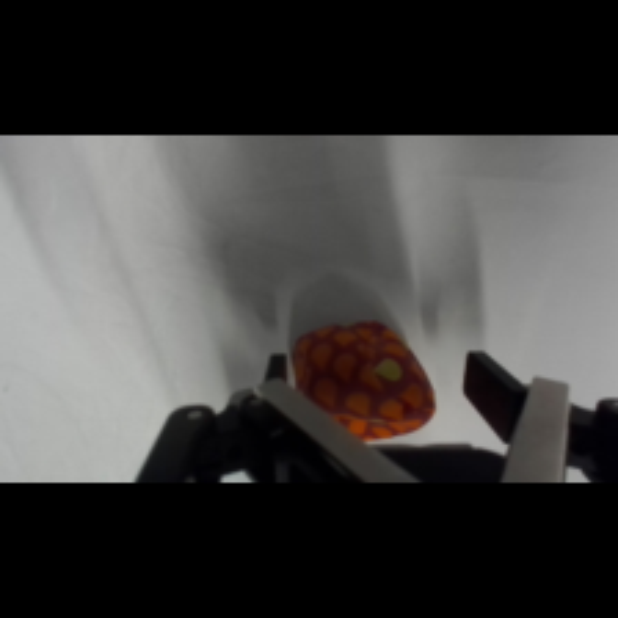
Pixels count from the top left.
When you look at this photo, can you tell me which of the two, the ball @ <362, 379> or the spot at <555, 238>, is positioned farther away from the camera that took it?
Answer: The spot at <555, 238>
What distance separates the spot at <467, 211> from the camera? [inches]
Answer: 6.7 inches
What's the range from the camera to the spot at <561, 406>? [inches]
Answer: 3.8 inches
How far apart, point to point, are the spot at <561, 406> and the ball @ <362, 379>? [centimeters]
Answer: 6.6 centimeters
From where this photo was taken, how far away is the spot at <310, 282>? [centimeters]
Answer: 18.1 centimeters
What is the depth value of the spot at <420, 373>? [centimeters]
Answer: 14.9 centimeters
